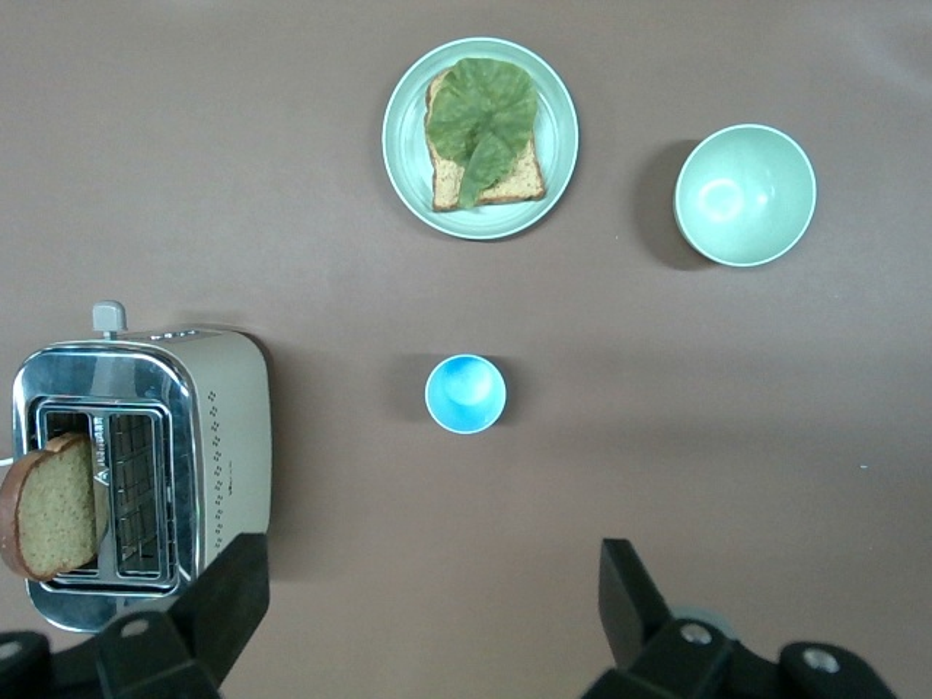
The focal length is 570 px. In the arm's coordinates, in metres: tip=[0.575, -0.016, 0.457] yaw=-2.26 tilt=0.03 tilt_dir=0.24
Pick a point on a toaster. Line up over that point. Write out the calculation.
Toaster: at (169, 404)
Going straight down, the gripper lands at: (471, 383)
Gap right in the picture: about -0.241 m
Gap up in the picture: about 0.008 m, ignoring height (the point only appears below the landing spot because of the viewpoint)
Picture right, in the arm's axes = (cos(yaw), sin(yaw)) = (cos(-2.26), sin(-2.26)) = (-0.636, -0.772)
Picture up, in the arm's axes = (-sin(yaw), cos(yaw)) = (0.772, -0.636)
Move = gap right * picture right + gap up * picture up = -0.241 * (-0.636, -0.772) + 0.008 * (0.772, -0.636) = (0.159, 0.181) m
Target = tip + move = (0.575, -0.016) + (0.159, 0.181) = (0.734, 0.165) m
Length of the move = sqrt(0.159^2 + 0.181^2) = 0.241 m
Lined up before moving (within 0.02 m)? 0.241 >= 0.02, so no
